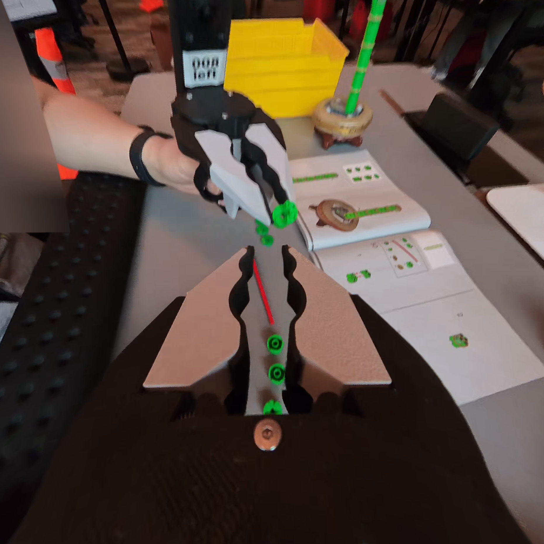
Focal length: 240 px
(1) Say which is more distant from the camera: the spot at 166,356 or the spot at 327,16. Reply in plain English.
Solution: Of the spot at 166,356 and the spot at 327,16, the more remote from the camera is the spot at 327,16.
(2) How far are the spot at 327,16 and the spot at 268,7 from each other? Reply in plain English.
Solution: The spot at 327,16 and the spot at 268,7 sit about 88.4 cm from each other.
(3) The spot at 277,154 is it farther from camera than the spot at 372,369? Reply YES or NO.
Solution: YES
(4) I'd like the distance from the camera to the spot at 215,376. Reply in plain English.
Solution: The distance from the camera to the spot at 215,376 is 6.7 cm.
(5) Would the spot at 268,7 be more than 240 cm from the camera in this shot? Reply YES or NO.
Solution: YES
(6) camera to the spot at 456,208 distance pls
Reply in plain English.
Solution: Measured from the camera, the spot at 456,208 is 35.0 cm away.
